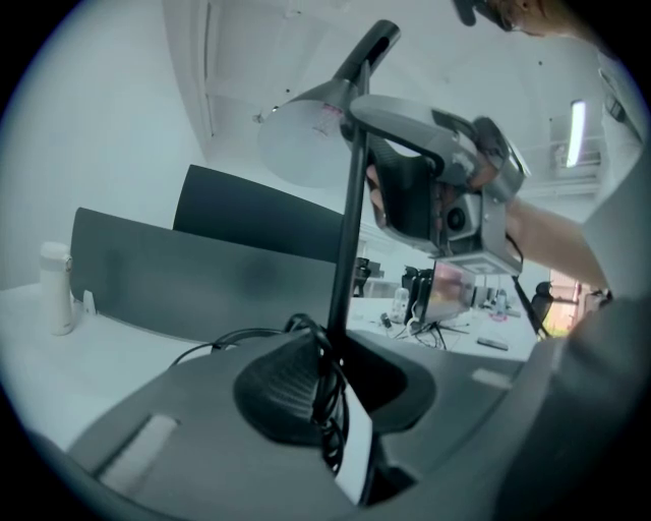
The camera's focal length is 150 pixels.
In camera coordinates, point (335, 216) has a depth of 62.2 cm.
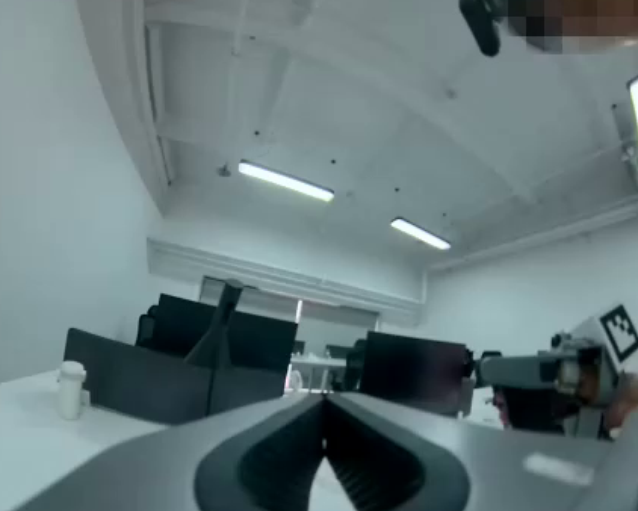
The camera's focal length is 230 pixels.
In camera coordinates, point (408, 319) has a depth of 485.6 cm.
